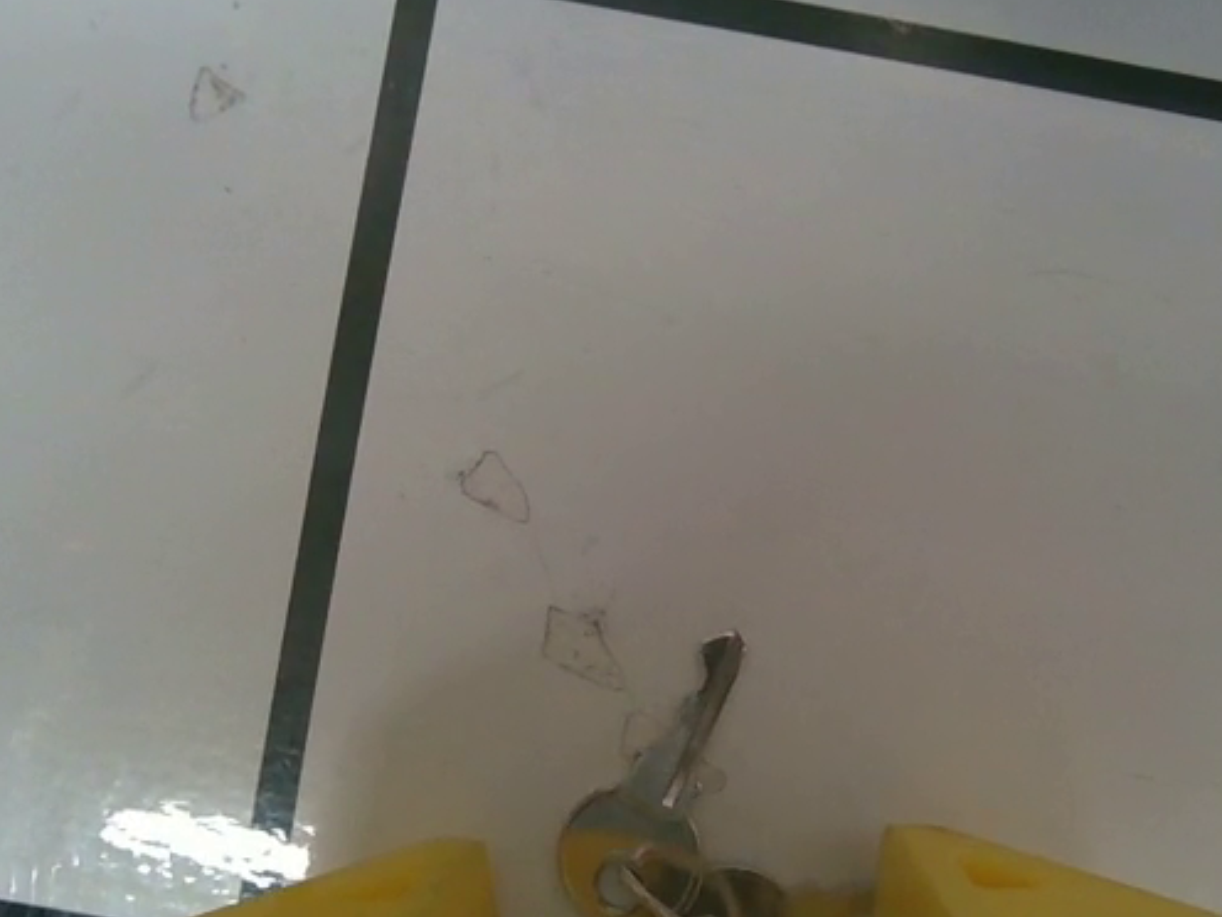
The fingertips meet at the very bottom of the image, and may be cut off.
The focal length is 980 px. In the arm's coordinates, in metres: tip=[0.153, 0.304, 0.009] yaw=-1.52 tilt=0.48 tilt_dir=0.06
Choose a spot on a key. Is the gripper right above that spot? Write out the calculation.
Key: at (639, 814)
Where the gripper would land: (683, 877)
Gap right in the picture ~ -0.004 m
Gap up in the picture ~ 0.006 m
Picture right, in the arm's axes = (cos(yaw), sin(yaw)) = (cos(-1.52), sin(-1.52)) = (0.051, -0.999)
Picture up, in the arm's axes = (-sin(yaw), cos(yaw)) = (0.999, 0.051)
Move = gap right * picture right + gap up * picture up = -0.004 * (0.051, -0.999) + 0.006 * (0.999, 0.051) = (0.006, 0.004) m
Target = tip + move = (0.153, 0.304) + (0.006, 0.004) = (0.159, 0.308) m
Distance to move = sqrt(0.006**2 + 0.004**2) = 0.007 m
Lined up (within 0.02 m)? 0.007 < 0.02, so yes
